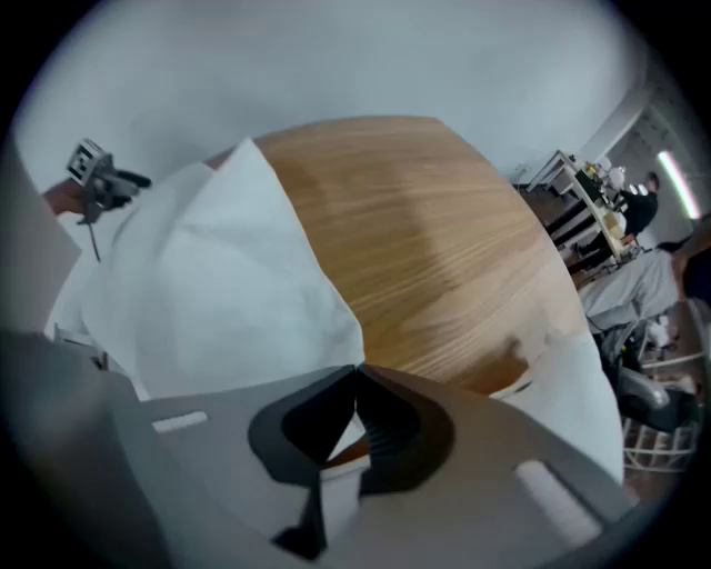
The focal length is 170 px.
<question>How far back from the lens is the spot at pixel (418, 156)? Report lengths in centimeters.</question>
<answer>About 20.8 centimeters</answer>
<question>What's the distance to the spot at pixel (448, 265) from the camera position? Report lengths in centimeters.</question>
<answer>About 15.4 centimeters</answer>
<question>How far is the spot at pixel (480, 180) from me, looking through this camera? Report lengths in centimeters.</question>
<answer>About 20.3 centimeters</answer>
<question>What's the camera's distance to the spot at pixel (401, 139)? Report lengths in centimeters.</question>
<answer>About 22.2 centimeters</answer>
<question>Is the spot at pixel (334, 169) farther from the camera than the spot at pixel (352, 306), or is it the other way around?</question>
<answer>The spot at pixel (334, 169)</answer>
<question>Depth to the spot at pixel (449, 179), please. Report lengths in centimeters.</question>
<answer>About 19.5 centimeters</answer>
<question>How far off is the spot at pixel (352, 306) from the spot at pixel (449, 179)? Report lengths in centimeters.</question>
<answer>About 22.0 centimeters</answer>
